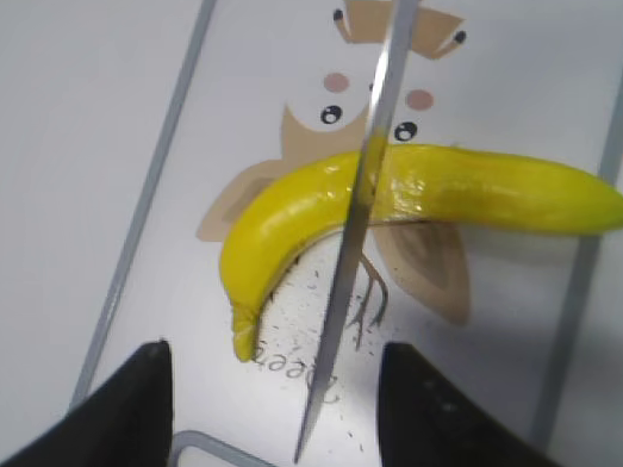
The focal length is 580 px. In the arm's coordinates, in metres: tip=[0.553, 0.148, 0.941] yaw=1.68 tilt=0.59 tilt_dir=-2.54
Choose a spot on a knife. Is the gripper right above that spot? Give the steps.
Knife: pixel (391, 67)
Where the gripper would land: (374, 353)
Error right in the picture ≈ 0.012 m
Error up in the picture ≈ 0.138 m
Picture right, in the arm's axes = (cos(yaw), sin(yaw)) = (cos(1.68), sin(1.68)) = (-0.109, 0.994)
Picture up, in the arm's axes = (-sin(yaw), cos(yaw)) = (-0.994, -0.109)
Move = error right * picture right + error up * picture up = 0.012 * (-0.109, 0.994) + 0.138 * (-0.994, -0.109) = (-0.138, -0.003) m
New position = tip + move = (0.553, 0.148) + (-0.138, -0.003) = (0.415, 0.145) m
Length of the move = sqrt((-0.138)^2 + (-0.003)^2) = 0.138 m
Lined up (within 0.02 m)? 0.138 >= 0.02, so no
